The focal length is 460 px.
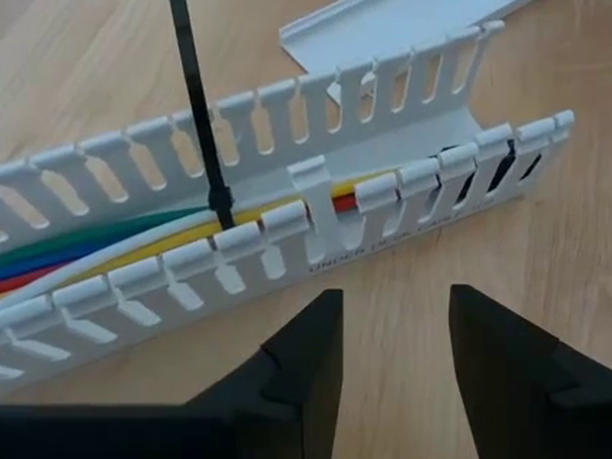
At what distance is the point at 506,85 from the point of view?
20.8 cm

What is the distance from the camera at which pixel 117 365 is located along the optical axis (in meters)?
0.16

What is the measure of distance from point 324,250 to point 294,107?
0.08 meters

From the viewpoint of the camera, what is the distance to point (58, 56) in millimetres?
231

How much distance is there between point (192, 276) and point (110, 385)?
55 mm

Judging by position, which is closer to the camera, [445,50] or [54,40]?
[445,50]

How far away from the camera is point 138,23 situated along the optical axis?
9.40 inches

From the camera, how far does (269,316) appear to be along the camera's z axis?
0.543ft

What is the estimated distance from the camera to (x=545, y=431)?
59 mm

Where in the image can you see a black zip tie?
(195, 107)

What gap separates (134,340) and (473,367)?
0.12 meters

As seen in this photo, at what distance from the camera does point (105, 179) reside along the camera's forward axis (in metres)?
0.19

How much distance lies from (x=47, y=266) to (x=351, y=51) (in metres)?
0.16

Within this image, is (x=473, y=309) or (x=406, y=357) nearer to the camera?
(x=473, y=309)

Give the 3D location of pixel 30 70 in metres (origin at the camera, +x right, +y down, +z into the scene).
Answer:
(-0.128, -0.075, 0.227)

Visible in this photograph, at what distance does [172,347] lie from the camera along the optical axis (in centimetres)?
16.3

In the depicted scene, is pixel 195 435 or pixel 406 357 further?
pixel 406 357

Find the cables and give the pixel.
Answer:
[48, 256]

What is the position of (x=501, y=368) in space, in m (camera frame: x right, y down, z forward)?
(0.032, 0.023, 0.071)
